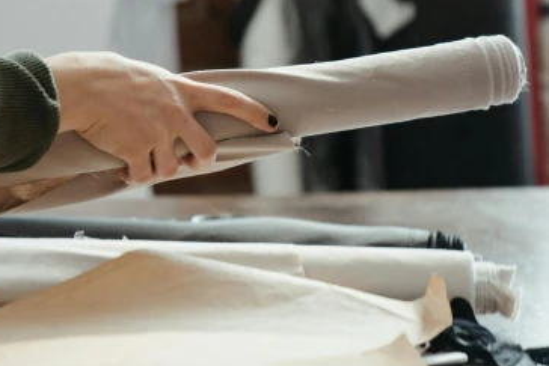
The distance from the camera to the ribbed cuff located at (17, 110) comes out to 1.68 meters.
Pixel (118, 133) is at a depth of 1.73 meters.
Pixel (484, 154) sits 2.89 meters from the camera.
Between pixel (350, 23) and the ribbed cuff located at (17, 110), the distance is 1.32 meters.
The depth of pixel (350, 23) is 2.91 meters.
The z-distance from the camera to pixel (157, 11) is 2.93 meters.
